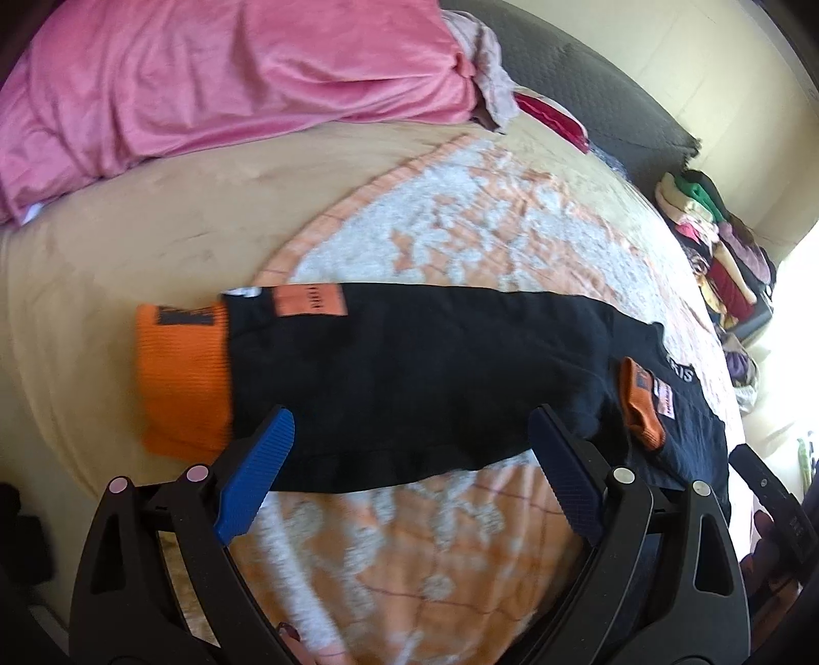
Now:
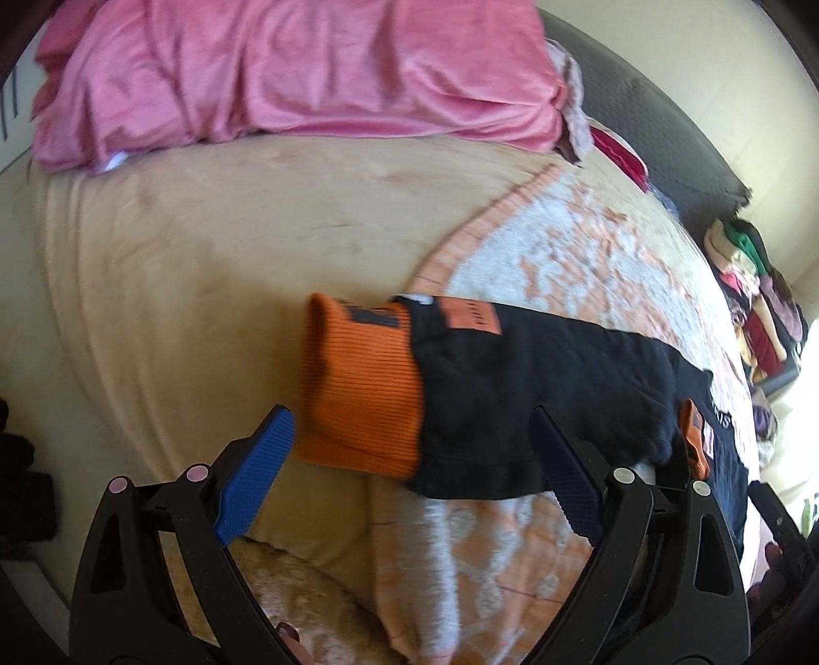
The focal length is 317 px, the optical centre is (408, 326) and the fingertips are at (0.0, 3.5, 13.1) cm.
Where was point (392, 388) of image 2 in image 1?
[200, 382]
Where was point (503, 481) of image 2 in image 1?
[336, 471]
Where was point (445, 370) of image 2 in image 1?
[258, 360]
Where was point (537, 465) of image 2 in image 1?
[387, 454]
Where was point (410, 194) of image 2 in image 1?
[276, 189]
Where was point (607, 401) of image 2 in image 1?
[497, 373]
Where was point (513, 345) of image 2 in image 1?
[360, 324]
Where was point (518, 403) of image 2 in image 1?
[353, 386]
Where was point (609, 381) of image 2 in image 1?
[503, 349]
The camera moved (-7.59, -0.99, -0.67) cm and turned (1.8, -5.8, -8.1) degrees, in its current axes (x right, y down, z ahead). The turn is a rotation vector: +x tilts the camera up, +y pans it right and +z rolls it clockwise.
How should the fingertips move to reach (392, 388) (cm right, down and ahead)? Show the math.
Same point in image 1: (200, 382)
Lens distortion: too large to triangulate
Depth by eye: about 13.0 cm
Right of the camera = (x - centre x) * depth / focal length = (392 - 408) * 13.0 / 317 = -0.7 cm
Down from the camera = (y - centre y) * depth / focal length = (388 - 326) * 13.0 / 317 = 2.5 cm
Offset = (right, down, depth) - fingertips = (-0.7, 2.5, 13.0) - (0.0, 3.5, 13.1) = (-0.7, -1.0, -0.1) cm
Between the fingers? yes
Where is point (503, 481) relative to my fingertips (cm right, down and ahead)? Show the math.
Same point in image 1: (336, 471)
Lens distortion: too large to triangulate
Depth by eye: about 13.7 cm
Right of the camera: about 4.7 cm
Down from the camera: about 7.6 cm
Offset = (right, down, depth) - fingertips = (4.7, 7.6, 13.7) - (0.0, 3.5, 13.1) = (4.7, 4.1, 0.6) cm
Between the fingers? no
